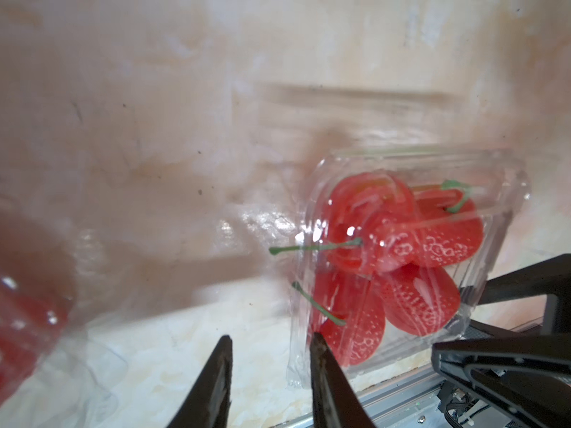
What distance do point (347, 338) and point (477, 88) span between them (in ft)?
0.45

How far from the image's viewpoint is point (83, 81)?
6.2cm

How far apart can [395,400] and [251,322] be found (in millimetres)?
209

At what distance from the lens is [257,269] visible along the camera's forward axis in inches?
4.46

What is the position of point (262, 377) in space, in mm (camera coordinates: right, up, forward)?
(-14, -92, 144)

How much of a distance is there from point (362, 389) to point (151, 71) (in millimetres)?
248

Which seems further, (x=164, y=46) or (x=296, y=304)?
(x=296, y=304)

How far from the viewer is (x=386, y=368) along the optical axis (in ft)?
0.69

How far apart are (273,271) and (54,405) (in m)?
0.10

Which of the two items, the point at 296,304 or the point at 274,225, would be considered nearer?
the point at 274,225

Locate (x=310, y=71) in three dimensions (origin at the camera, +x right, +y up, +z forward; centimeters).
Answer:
(0.9, 5.0, 9.0)

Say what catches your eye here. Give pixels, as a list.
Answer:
- clear container (506,174)

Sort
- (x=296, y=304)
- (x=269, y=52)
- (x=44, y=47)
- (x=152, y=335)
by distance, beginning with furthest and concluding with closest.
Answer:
1. (x=296, y=304)
2. (x=152, y=335)
3. (x=269, y=52)
4. (x=44, y=47)

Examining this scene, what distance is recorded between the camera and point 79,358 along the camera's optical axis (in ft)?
0.30

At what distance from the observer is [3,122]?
58mm

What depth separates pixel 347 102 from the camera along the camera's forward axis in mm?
101

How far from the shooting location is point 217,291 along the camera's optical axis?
0.11m

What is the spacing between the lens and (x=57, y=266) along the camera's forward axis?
0.08m
